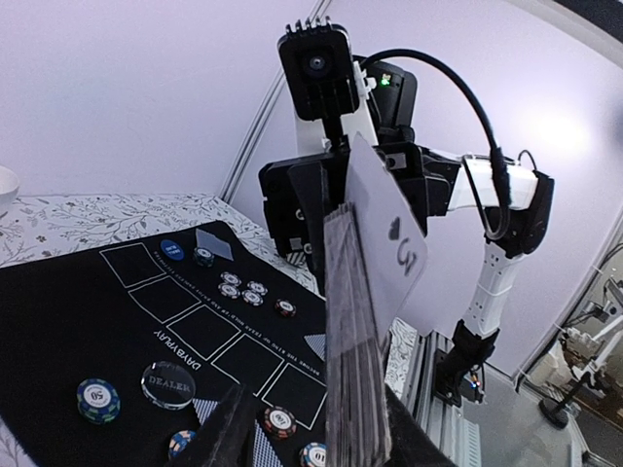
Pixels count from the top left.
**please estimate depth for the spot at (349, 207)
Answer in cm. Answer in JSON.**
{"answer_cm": 11.5}

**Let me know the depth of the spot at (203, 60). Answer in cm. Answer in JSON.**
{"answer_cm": 66.6}

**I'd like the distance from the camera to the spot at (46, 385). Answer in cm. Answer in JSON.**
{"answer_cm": 22.1}

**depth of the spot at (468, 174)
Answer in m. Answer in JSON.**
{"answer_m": 0.315}

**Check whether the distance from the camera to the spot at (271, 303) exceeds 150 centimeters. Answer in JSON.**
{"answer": false}

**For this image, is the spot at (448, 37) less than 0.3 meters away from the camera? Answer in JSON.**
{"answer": false}

